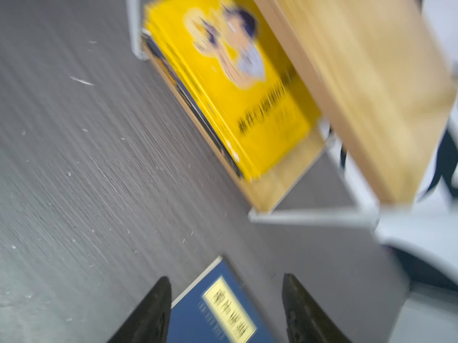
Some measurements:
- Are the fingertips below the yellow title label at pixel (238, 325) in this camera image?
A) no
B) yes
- A)
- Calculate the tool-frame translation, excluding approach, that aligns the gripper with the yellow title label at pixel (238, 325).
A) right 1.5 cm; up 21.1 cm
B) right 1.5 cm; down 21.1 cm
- B)
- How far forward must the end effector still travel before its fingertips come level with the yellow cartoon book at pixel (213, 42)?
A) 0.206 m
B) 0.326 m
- A)
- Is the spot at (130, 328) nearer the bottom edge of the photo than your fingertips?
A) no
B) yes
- B)
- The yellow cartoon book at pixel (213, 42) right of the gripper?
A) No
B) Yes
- A)
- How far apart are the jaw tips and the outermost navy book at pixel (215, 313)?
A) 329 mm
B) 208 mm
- B)
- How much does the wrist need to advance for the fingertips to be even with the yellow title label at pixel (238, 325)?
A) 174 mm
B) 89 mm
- B)
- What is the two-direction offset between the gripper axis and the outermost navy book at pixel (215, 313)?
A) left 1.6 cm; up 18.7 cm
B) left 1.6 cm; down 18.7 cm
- B)
